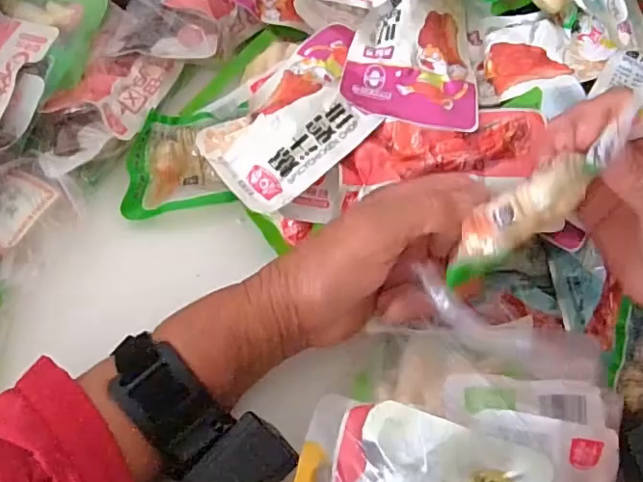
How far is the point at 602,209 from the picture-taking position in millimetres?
299

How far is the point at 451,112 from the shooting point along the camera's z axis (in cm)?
33.8

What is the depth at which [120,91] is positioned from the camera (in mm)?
366

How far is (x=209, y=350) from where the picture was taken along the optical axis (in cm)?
26.5

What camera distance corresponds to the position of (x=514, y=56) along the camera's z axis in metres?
0.352

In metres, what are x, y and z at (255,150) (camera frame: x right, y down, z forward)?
(-0.039, -0.053, 0.343)

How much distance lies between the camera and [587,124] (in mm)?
260

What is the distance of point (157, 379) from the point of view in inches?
10.08

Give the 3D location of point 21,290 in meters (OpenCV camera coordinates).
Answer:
(-0.180, 0.025, 0.322)

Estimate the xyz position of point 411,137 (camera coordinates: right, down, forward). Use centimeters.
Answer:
(5.2, -6.1, 34.2)

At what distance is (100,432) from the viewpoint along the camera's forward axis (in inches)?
9.37

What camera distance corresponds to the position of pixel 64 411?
0.239 metres
